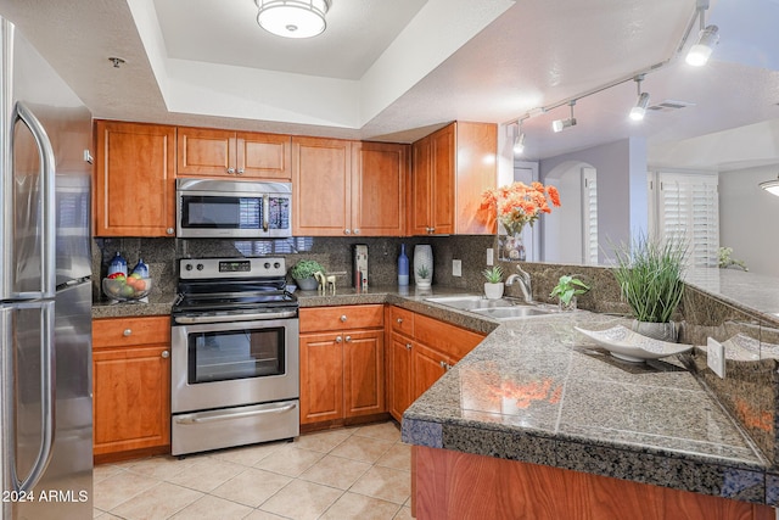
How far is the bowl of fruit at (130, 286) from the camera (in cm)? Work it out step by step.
Edges: (102, 290), (151, 286)
True size ≈ 30.2 cm
Size in the image = √((151 - 102)² + (290 - 286)²) = 49 px
Focal length ≈ 460 px
Distance = focal length × true size / size in the image = 460 × 30.2 / 49 = 283.5 cm
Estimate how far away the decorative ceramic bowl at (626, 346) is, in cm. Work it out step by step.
Edges: (574, 327), (673, 355)
True size ≈ 30.8 cm
Size in the image = √((673 - 574)² + (355 - 327)²) = 103 px
Distance = focal length × true size / size in the image = 460 × 30.8 / 103 = 137.6 cm
